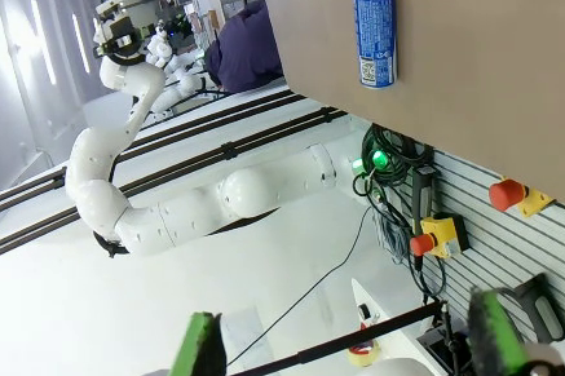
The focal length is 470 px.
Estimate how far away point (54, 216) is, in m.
1.548
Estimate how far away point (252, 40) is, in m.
2.121
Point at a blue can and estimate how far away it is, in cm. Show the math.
Location: (375, 27)
Endpoints: (357, 37), (395, 35)
Span in pixels = √((395 − 357)² + (37 − 35)²) = 38 px
Real span ≈ 4.9 cm
Distance = focal length × real span / span in pixels = 470 × 4.9 / 38 = 60.6 cm
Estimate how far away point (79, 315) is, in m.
1.555
